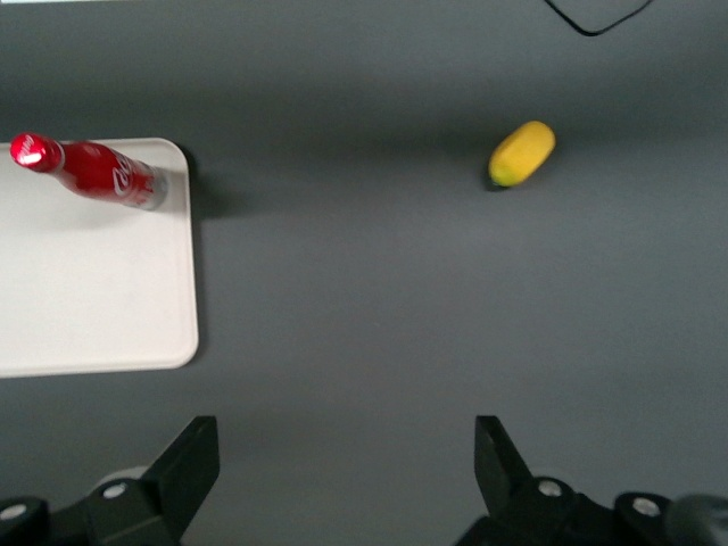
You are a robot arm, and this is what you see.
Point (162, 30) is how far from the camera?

50.4cm.

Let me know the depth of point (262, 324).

52.2cm.

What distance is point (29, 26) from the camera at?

49.7cm.

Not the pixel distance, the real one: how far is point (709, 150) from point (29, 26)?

82.3cm.

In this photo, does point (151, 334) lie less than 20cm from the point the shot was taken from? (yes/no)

No.

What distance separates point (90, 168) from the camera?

37.8cm.

